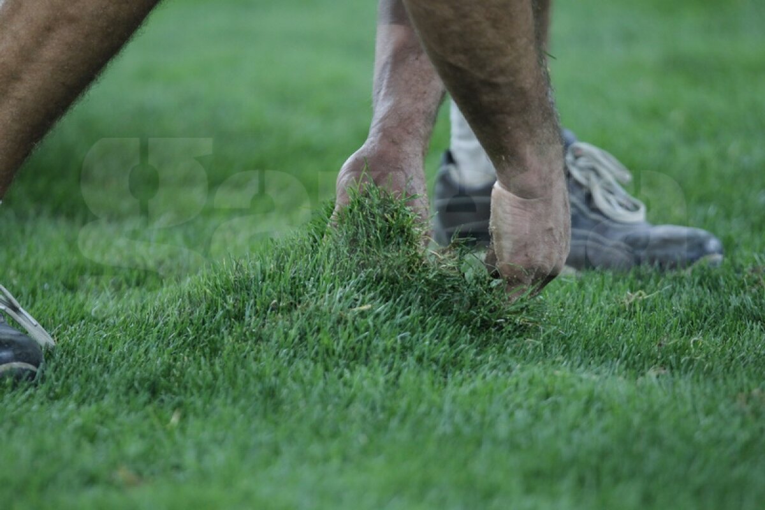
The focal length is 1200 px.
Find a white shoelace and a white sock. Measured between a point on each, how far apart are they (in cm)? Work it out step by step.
White shoelace: pixel (604, 182), depth ≈ 122.6 cm
White sock: pixel (469, 153), depth ≈ 120.6 cm
Difference in the image plane ≈ 14.2 cm
Depth difference = 122.6 − 120.6 = 2.0 cm
Distance = √(difference in the image plane² + depth difference²) = √(14.2² + 2.0²) = 14.3 cm
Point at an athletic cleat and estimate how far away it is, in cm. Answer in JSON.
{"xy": [592, 217], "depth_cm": 119.6}
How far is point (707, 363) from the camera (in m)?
0.910
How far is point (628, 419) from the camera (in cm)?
82.9
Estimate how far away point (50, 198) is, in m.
1.385
